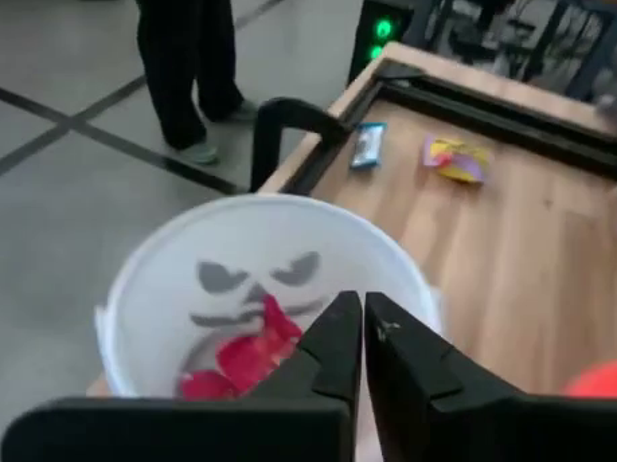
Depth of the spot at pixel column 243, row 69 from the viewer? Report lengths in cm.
That's 234.2 cm.
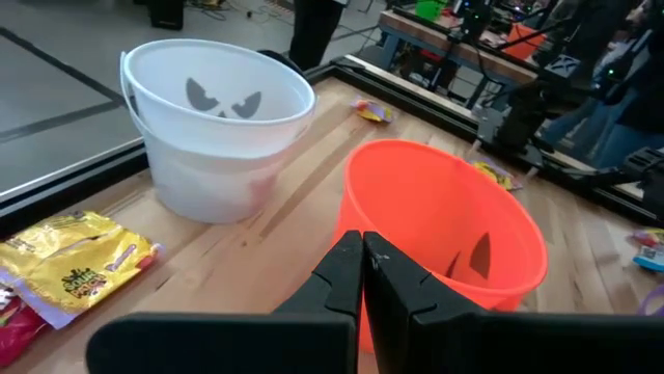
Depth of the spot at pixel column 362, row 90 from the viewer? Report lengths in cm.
That's 66.2 cm.
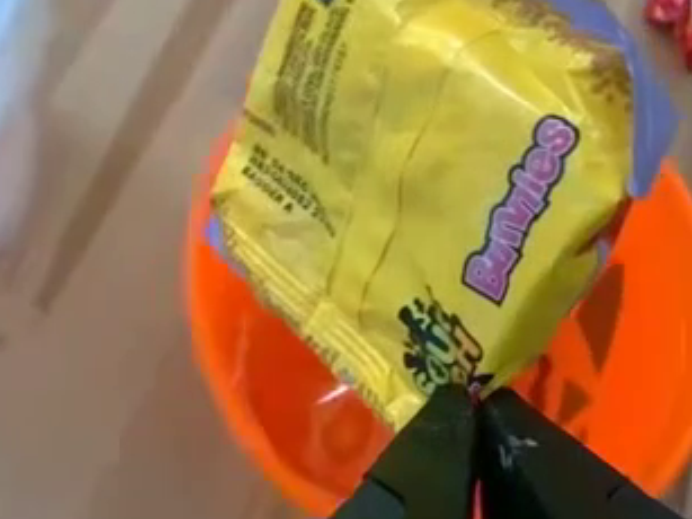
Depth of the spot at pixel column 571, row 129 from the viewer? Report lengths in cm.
That's 9.3 cm.
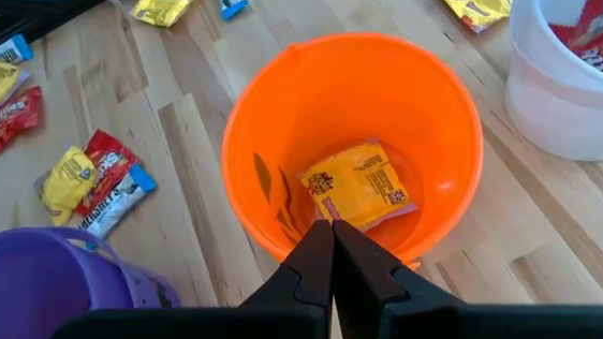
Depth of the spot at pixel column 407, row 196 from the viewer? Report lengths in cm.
That's 27.8 cm.
